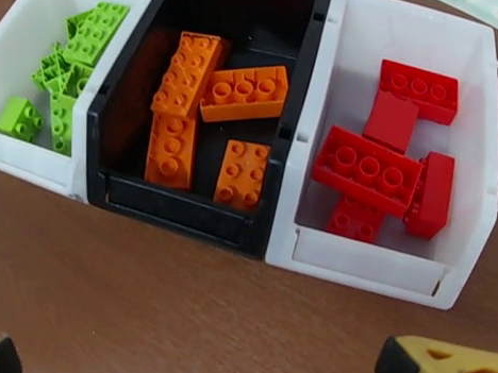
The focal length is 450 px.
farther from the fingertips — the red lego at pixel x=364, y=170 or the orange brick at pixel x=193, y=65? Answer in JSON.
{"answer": "orange brick"}
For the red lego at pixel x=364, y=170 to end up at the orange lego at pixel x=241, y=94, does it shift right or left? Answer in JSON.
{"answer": "left"}
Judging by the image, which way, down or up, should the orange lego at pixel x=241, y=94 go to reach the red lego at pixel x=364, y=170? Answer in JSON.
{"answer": "down"}
